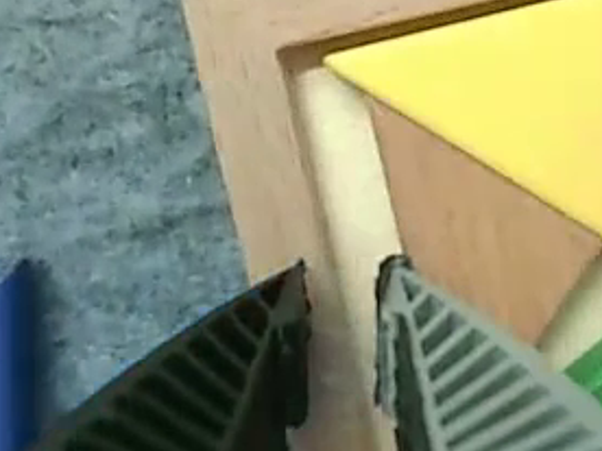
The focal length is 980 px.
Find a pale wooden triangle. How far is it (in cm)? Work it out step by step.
Location: (483, 238)
Endpoints: (424, 273), (490, 168)
Size in pixels = √((490 - 424)² + (273 - 168)²) = 124 px
Physical size ≈ 1.6 cm
Distance = focal length · physical size / size in pixels = 980 · 1.6 / 124 = 12.6 cm
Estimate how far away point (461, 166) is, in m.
0.12
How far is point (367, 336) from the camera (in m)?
0.13
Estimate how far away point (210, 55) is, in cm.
12.1
